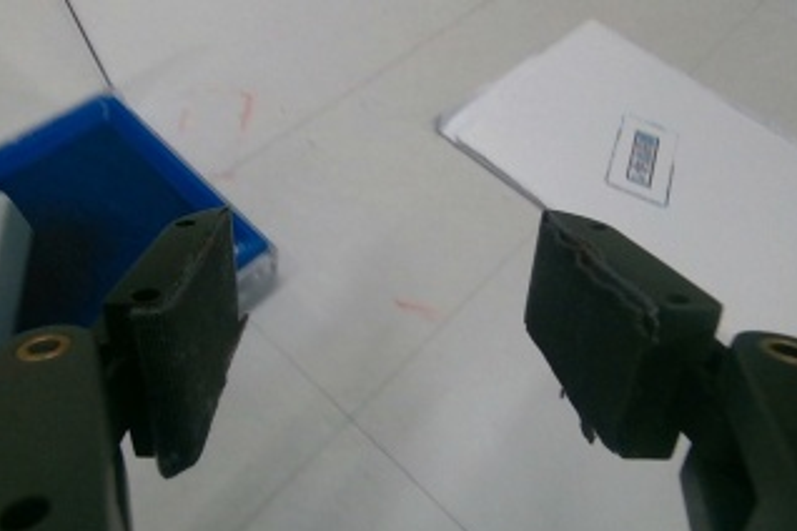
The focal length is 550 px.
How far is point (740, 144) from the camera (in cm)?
22.1
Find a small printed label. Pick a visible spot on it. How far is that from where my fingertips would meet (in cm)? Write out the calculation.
Where the fingertips would meet: at (372, 277), depth ≈ 10.8 cm
Small printed label: at (645, 144), depth ≈ 21.5 cm
Forward = object depth - fingertip depth = 21.5 - 10.8 = 10.7 cm
Right of the fingertips ≈ 11.3 cm
Down from the fingertips ≈ -5.8 cm
Total distance = √(forward² + right² + down²) = √(10.7² + 11.3² + (-5.8)²) = 16.6 cm
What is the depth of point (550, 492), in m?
0.150
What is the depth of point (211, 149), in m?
0.197
